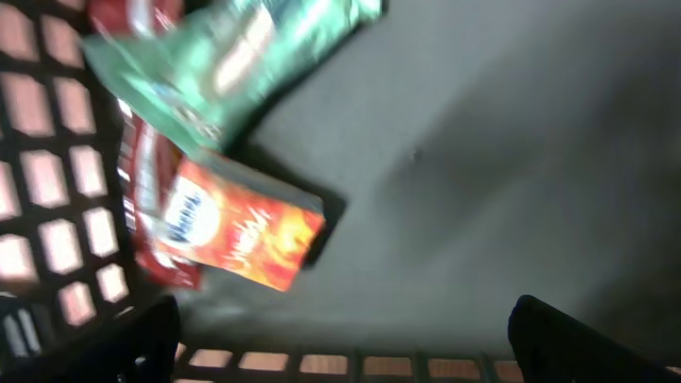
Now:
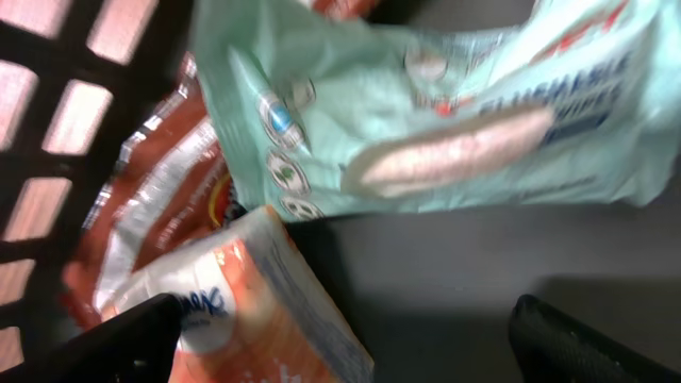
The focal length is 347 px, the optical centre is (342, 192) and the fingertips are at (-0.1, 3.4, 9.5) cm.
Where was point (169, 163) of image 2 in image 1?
[143, 160]
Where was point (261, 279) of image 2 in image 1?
[210, 174]
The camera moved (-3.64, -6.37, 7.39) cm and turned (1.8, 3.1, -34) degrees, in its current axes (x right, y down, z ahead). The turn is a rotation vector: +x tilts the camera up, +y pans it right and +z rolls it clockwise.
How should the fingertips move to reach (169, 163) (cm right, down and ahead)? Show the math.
Same point in image 1: (143, 160)
Lens distortion: small
With the camera's turn undone = (143, 160) rotated by (-1.8, -3.1, 34) degrees = (171, 56)
Parallax in y = 56 - 163 = -107 px
Pixels from centre = 56 - 192 = -136 px
Depth = (focal length * move down - pixels from centre * move ahead) / parallax = (347 * (-6.37) - (-136) * 7.39) / (-107) = (-2210.39 - (-1005.04)) / (-107) = -1205.35 / (-107) = 11.3 cm
Right of the camera = (x - centre x) * depth / focal length = (169 - 342) * 11.3 / 347 = -5.6 cm
Down from the camera = (y - centre y) * depth / focal length = (163 - 192) * 11.3 / 347 = -0.9 cm
From the fingertips = (right, down, depth) - fingertips = (-5.6, -0.9, 11.3) - (-0.1, 3.4, 9.5) = (-5.5, -4.3, 1.8) cm
Between the fingers? no
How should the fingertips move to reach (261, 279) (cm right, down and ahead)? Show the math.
Same point in image 1: (210, 174)
Lens distortion: small
With the camera's turn undone = (210, 174) rotated by (-1.8, -3.1, 34) degrees = (220, 107)
Parallax in y = 107 - 279 = -172 px
Pixels from centre = 107 - 192 = -85 px
Depth = (focal length * move down - pixels from centre * move ahead) / parallax = (347 * (-6.37) - (-85) * 7.39) / (-172) = (-2210.39 - (-628.15)) / (-172) = -1582.24 / (-172) = 9.2 cm
Right of the camera = (x - centre x) * depth / focal length = (261 - 342) * 9.2 / 347 = -2.1 cm
Down from the camera = (y - centre y) * depth / focal length = (279 - 192) * 9.2 / 347 = 2.3 cm
From the fingertips = (right, down, depth) - fingertips = (-2.1, 2.3, 9.2) - (-0.1, 3.4, 9.5) = (-2.0, -1.1, -0.3) cm
Between the fingers? maybe
